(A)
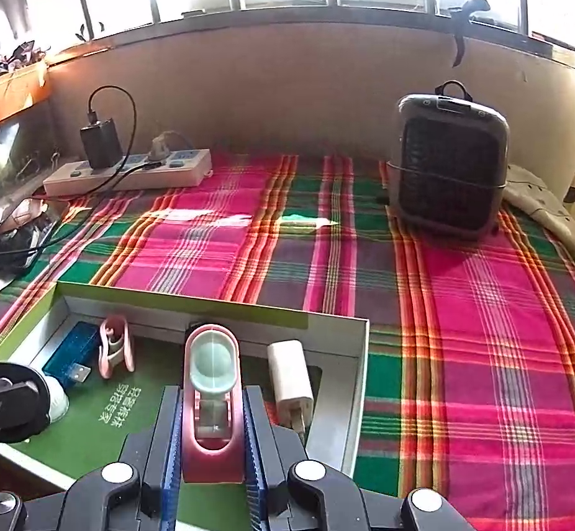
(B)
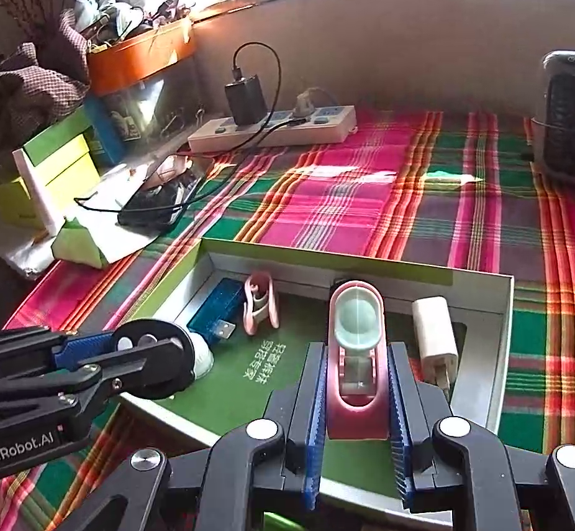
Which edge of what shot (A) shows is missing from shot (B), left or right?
right

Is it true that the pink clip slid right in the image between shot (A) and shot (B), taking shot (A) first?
yes

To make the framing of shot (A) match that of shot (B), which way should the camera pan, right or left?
left

